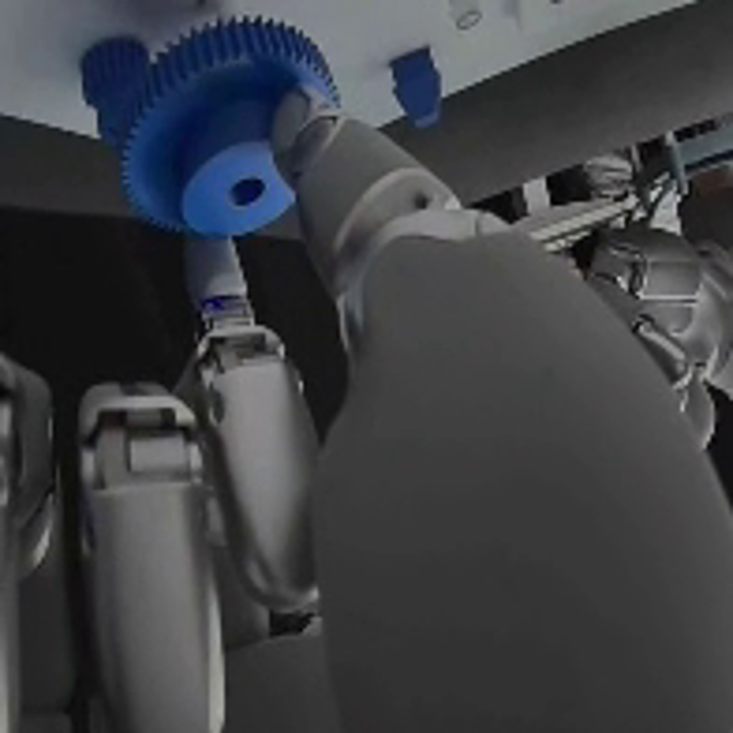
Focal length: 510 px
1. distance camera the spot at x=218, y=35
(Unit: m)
Roughly 0.10 metres from the viewpoint.
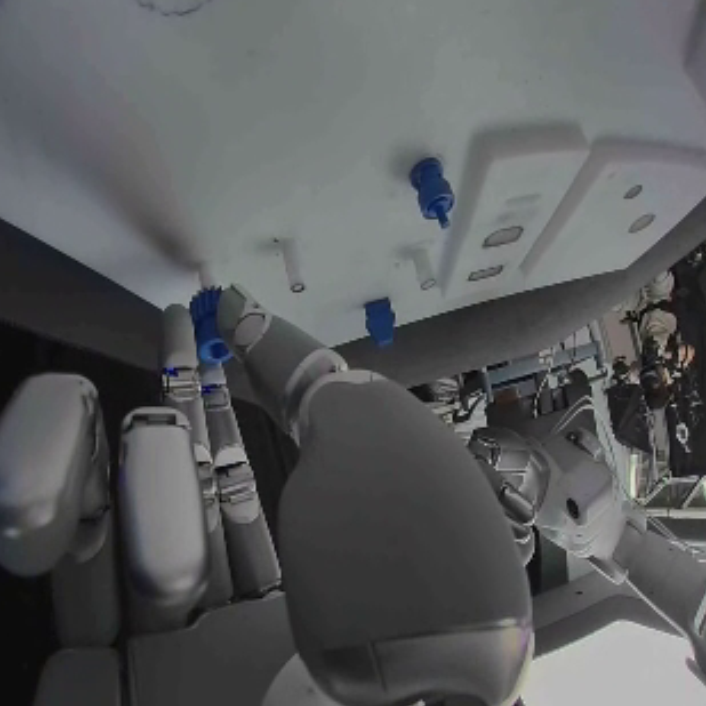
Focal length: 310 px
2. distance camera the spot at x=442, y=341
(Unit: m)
Roughly 0.38 metres from the viewpoint.
